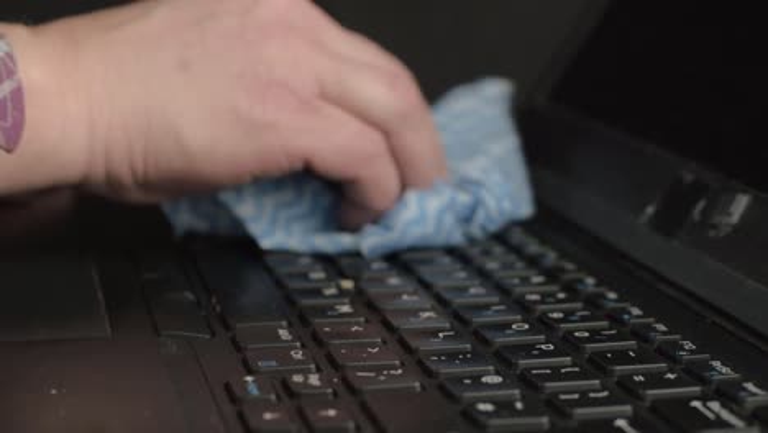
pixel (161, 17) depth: 40.2 centimetres
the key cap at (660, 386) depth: 32.6 centimetres
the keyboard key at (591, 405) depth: 31.7 centimetres
